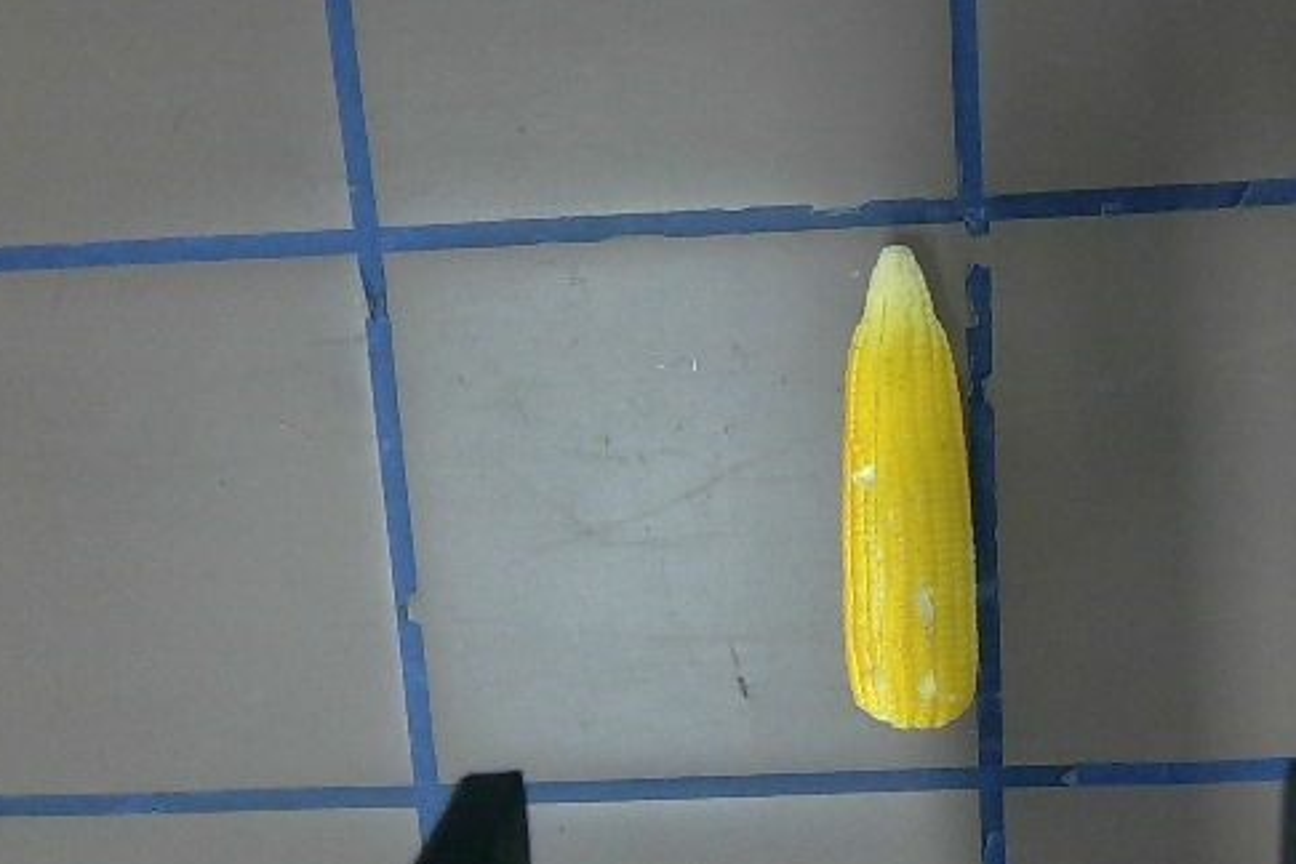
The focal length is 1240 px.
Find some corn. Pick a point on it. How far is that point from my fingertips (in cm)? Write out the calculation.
Where the fingertips would meet: pixel (895, 797), depth ≈ 16.0 cm
Corn: pixel (908, 537), depth ≈ 45.1 cm
Forward = object depth - fingertip depth = 45.1 - 16.0 = 29.1 cm
Right of the fingertips ≈ 2.7 cm
Down from the fingertips ≈ 0.9 cm
Straight-line distance = sqrt(forward^2 + right^2 + down^2) = sqrt(29.1^2 + 2.7^2 + 0.9^2) = 29.2 cm
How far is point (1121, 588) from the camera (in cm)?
50.3
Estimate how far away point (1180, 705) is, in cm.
51.1
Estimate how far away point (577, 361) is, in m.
0.49
